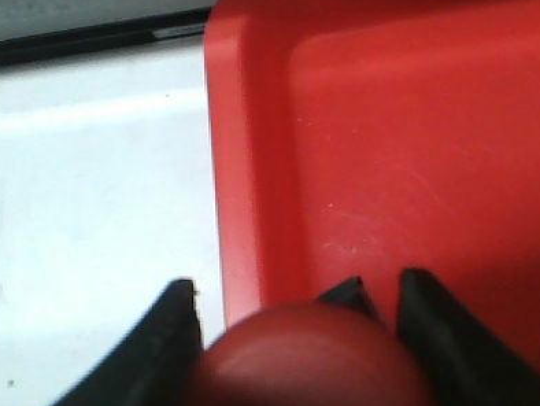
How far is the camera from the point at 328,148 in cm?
24.1

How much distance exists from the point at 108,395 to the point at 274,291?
0.429ft

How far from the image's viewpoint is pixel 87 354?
0.25 m

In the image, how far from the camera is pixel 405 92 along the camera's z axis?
0.784 feet

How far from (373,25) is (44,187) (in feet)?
0.45

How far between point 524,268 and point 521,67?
7.0cm

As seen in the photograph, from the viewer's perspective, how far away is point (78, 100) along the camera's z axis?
265 millimetres

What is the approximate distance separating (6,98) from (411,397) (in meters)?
0.23

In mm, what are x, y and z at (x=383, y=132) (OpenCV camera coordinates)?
(40, -25, 238)

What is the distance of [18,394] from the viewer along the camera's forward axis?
0.25 meters

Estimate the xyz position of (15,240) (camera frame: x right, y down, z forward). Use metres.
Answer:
(-0.095, 0.014, 0.260)

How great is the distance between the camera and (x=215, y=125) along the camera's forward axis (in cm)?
22.0

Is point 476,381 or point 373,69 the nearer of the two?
point 476,381

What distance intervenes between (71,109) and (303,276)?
0.11 meters

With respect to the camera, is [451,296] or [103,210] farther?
[103,210]

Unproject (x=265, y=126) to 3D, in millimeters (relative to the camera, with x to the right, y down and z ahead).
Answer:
(-2, -26, 226)

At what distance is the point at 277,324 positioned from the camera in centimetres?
9.4

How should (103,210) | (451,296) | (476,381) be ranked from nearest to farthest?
(476,381) < (451,296) < (103,210)

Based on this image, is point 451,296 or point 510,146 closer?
point 451,296

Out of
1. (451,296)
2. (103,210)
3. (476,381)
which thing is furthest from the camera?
(103,210)

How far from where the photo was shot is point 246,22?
224mm

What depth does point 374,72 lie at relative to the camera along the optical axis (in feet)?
0.79

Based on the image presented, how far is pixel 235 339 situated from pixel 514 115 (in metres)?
0.17
